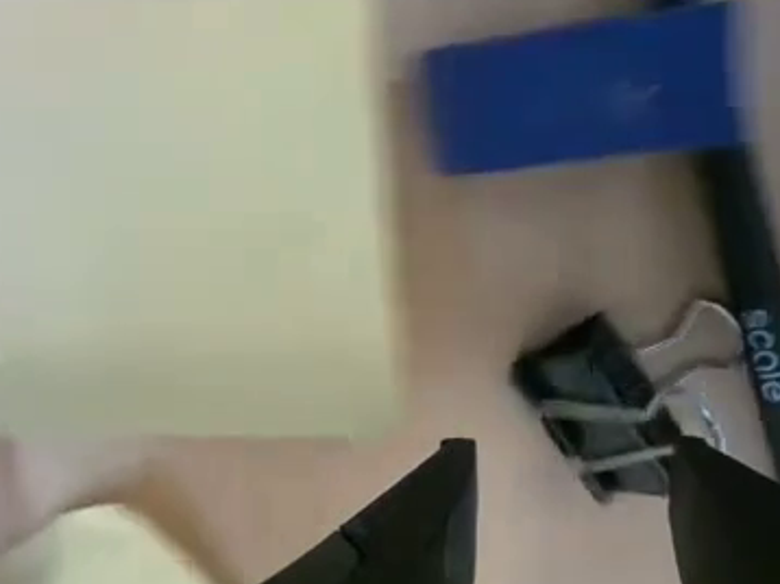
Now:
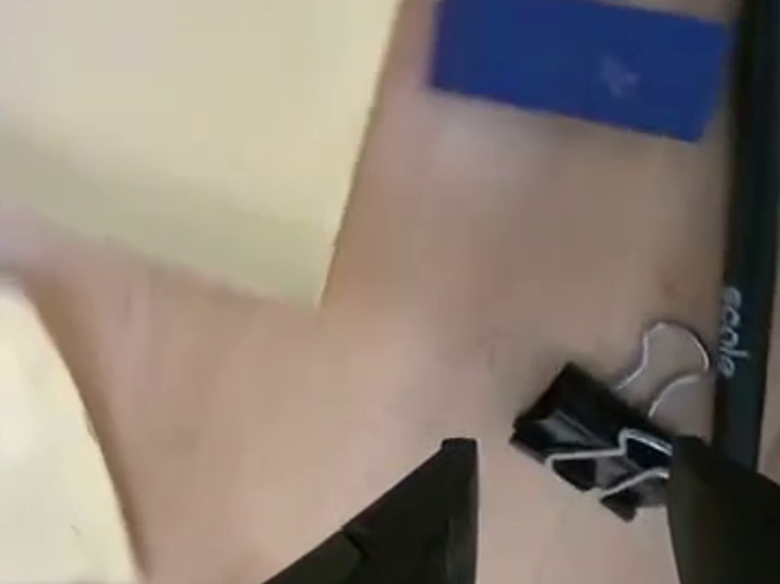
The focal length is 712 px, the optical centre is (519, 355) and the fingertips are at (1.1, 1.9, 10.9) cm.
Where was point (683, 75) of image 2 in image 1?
[695, 71]
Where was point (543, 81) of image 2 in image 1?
[556, 128]
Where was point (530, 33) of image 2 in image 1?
[526, 85]
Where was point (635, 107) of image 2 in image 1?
[657, 122]
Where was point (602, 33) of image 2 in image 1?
[603, 56]
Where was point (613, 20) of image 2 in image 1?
[610, 39]
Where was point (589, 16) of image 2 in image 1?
[583, 42]
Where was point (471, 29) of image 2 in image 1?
[466, 100]
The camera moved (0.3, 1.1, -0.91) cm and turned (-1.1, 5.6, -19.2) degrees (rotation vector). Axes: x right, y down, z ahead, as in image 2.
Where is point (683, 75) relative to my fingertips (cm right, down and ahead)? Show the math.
Same point in image 1: (695, 71)
Lens distortion: small
With the camera's turn undone = (695, 71) rotated by (1.1, -5.6, 19.2) degrees = (708, 124)
Disparity in y = 124 - 75 = 49 px
Pixels from centre = 124 - 355 = -231 px
Depth = (focal length * move down - pixels from centre * move ahead) / disparity = (712 * 1.1 - (-231) * (-0.91)) / 49 = (783.2 - 210.21) / 49 = 572.99 / 49 = 11.7 cm
Right of the camera = (x - centre x) * depth / focal length = (683 - 519) * 11.7 / 712 = 2.7 cm
Down from the camera = (y - centre y) * depth / focal length = (75 - 355) * 11.7 / 712 = -4.6 cm
From the fingertips = (right, down, depth) - fingertips = (2.7, -4.6, 11.7) - (1.1, 1.9, 10.9) = (1.6, -6.5, 0.8) cm
If I closed now, would that point be between the fingertips? no
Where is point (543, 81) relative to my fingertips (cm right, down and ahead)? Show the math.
Same point in image 1: (556, 128)
Lens distortion: small
With the camera's turn undone = (556, 128) rotated by (1.1, -5.6, 19.2) degrees = (563, 128)
Disparity in y = 128 - 81 = 47 px
Pixels from centre = 128 - 355 = -227 px
Depth = (focal length * move down - pixels from centre * move ahead) / disparity = (712 * 1.1 - (-227) * (-0.91)) / 47 = (783.2 - 206.57) / 47 = 576.63 / 47 = 12.3 cm
Right of the camera = (x - centre x) * depth / focal length = (543 - 519) * 12.3 / 712 = 0.4 cm
Down from the camera = (y - centre y) * depth / focal length = (81 - 355) * 12.3 / 712 = -4.7 cm
From the fingertips = (right, down, depth) - fingertips = (0.4, -4.7, 12.3) - (1.1, 1.9, 10.9) = (-0.7, -6.6, 1.4) cm
If I closed now, would that point be between the fingertips? no
